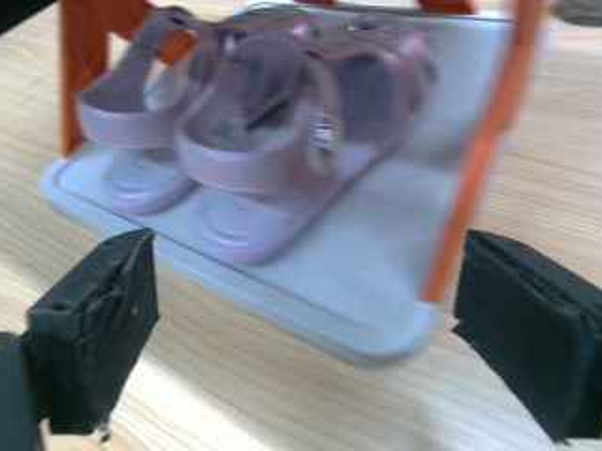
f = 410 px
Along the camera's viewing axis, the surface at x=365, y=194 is 203 millimeters out.
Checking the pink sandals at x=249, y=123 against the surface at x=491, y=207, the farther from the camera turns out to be the pink sandals at x=249, y=123.
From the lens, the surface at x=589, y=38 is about 271 millimeters away.
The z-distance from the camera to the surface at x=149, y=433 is 152 millimeters.
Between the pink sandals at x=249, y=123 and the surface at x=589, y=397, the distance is 207 millimeters.
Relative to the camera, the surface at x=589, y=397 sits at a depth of 68 millimeters.
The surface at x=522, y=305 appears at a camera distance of 78 millimeters.
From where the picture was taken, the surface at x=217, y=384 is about 161 millimeters away.
